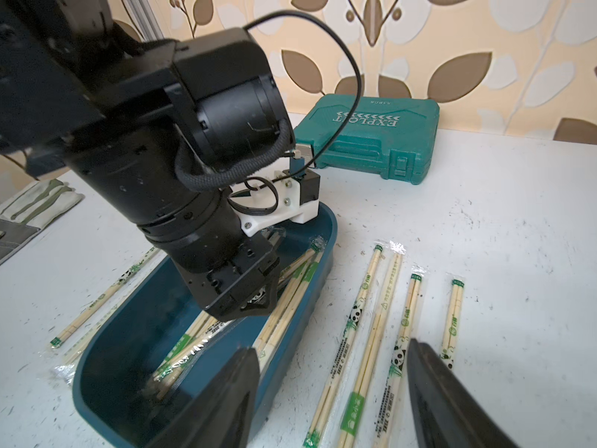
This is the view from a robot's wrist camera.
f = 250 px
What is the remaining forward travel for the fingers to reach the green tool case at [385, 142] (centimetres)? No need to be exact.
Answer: around 35cm
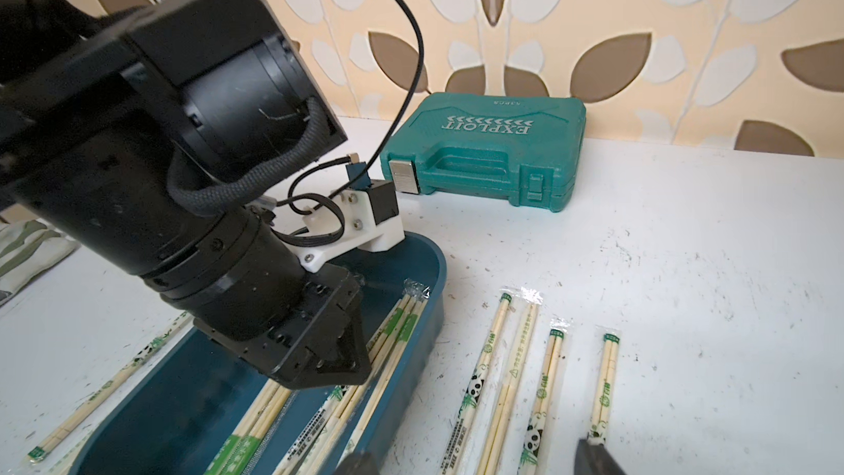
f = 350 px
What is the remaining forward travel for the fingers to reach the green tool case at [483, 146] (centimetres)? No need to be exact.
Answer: around 39cm
